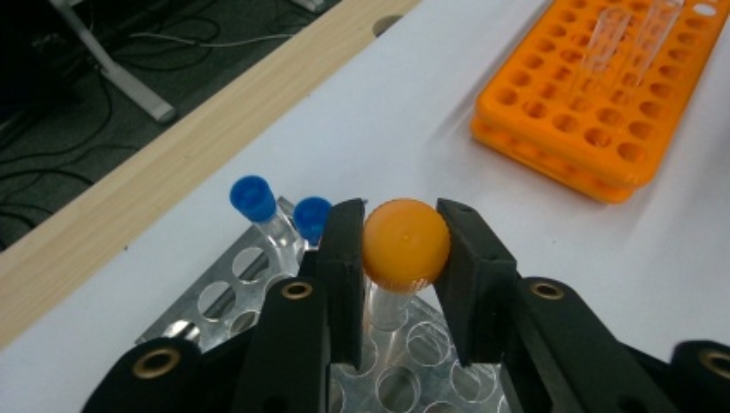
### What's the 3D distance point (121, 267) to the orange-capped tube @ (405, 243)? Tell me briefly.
From point (121, 267) to the orange-capped tube @ (405, 243) it is 274 millimetres.

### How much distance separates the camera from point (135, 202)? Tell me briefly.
The estimated depth of point (135, 202) from the camera is 329 millimetres.

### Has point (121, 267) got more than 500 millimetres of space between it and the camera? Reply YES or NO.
NO

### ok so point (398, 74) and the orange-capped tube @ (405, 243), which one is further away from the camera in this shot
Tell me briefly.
Looking at point (398, 74) and the orange-capped tube @ (405, 243), the one further back is point (398, 74).

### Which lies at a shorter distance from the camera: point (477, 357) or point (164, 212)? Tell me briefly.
Of point (477, 357) and point (164, 212), the camera is closer to point (477, 357).

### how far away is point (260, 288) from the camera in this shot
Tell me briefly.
The depth of point (260, 288) is 186 millimetres.

